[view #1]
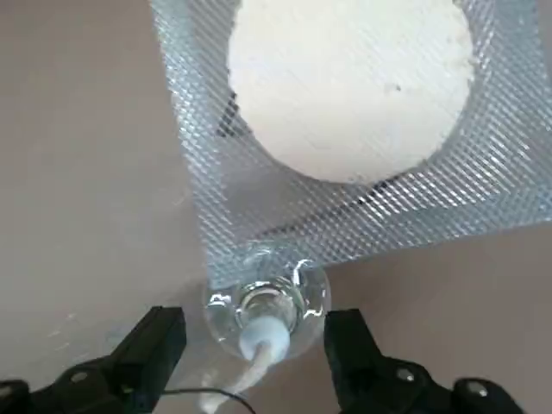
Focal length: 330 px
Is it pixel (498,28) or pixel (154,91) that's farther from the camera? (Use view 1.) pixel (154,91)
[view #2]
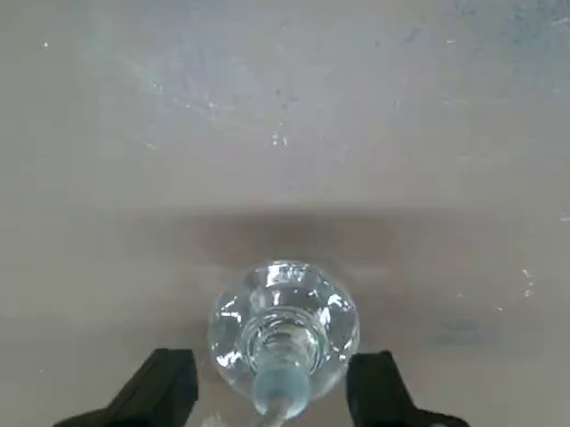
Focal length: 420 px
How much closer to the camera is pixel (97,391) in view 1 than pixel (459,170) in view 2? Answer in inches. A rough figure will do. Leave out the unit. 6
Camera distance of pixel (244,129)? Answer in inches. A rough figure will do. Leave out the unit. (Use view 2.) 10
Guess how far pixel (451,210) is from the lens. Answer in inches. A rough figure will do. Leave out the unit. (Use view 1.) 4
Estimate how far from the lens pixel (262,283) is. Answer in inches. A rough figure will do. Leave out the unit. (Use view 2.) 9
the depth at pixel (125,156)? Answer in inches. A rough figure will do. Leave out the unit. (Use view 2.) 10
